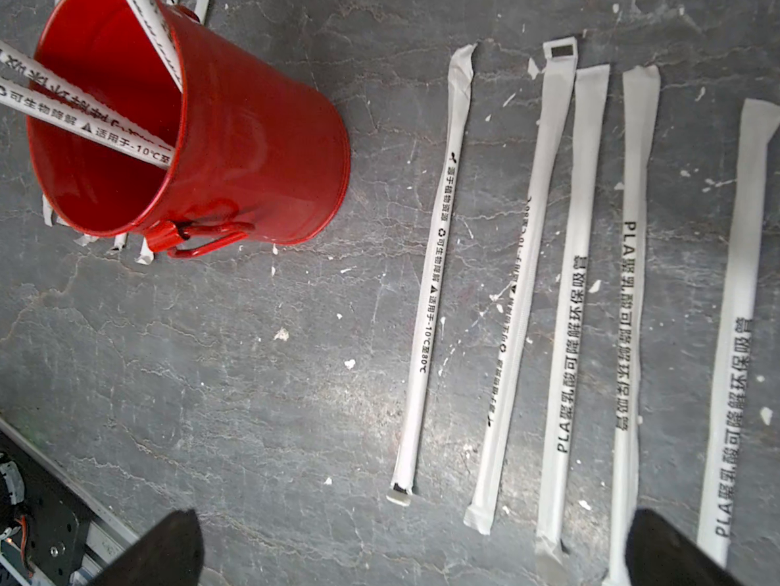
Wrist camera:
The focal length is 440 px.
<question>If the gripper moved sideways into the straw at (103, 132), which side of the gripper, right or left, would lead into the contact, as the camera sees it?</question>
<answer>left</answer>
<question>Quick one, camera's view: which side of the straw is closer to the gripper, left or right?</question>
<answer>right</answer>
